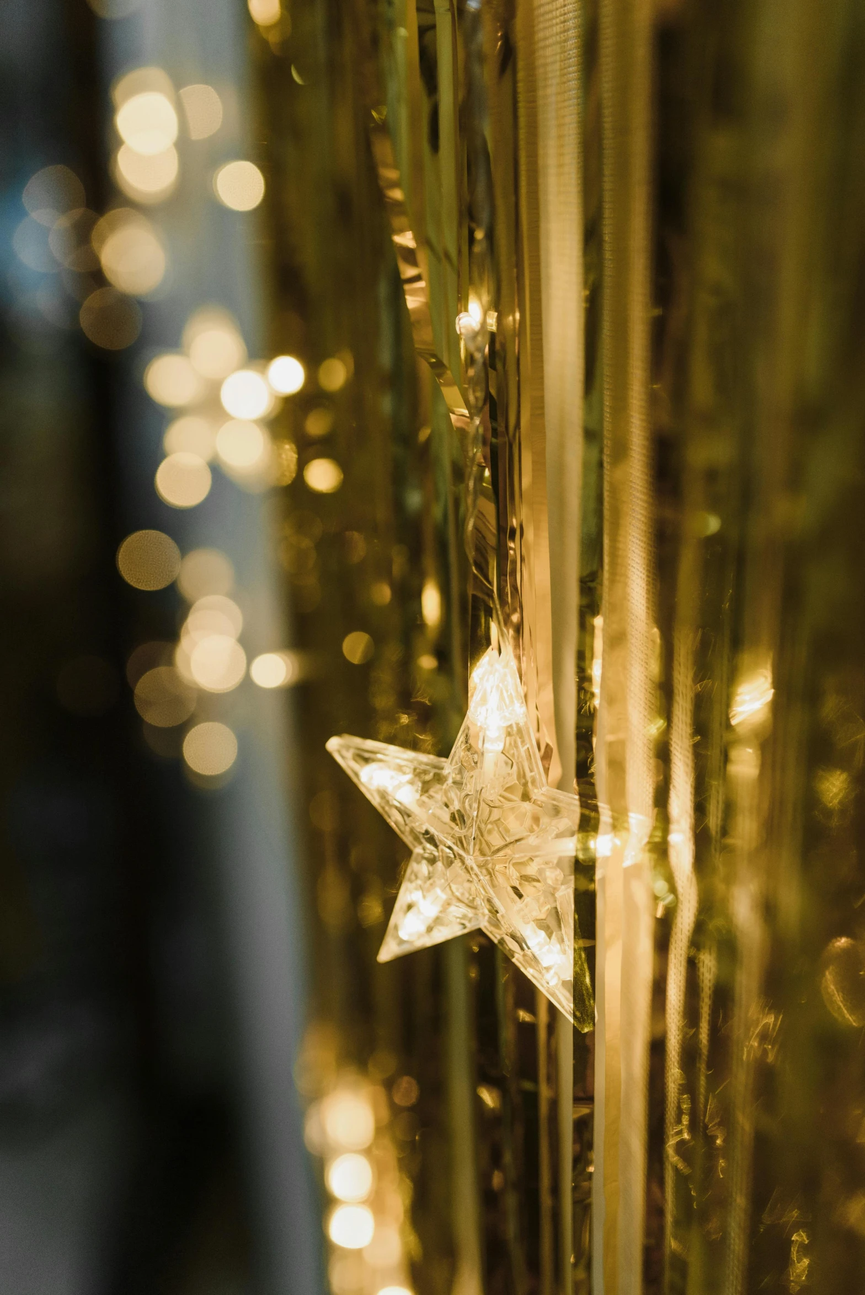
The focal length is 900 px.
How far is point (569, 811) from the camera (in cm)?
16.3
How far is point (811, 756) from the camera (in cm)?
14.2
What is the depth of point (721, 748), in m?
0.15
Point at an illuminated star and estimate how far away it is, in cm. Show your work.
Location: (483, 839)
Edge pixels: (473, 671), (584, 1028)
Apparent span = √((584 − 473)² + (1028 − 671)²) = 374 px
True span ≈ 7.0 cm
Distance = focal length × true span ÷ apparent span = 900 × 7.0 ÷ 374 = 16.8 cm
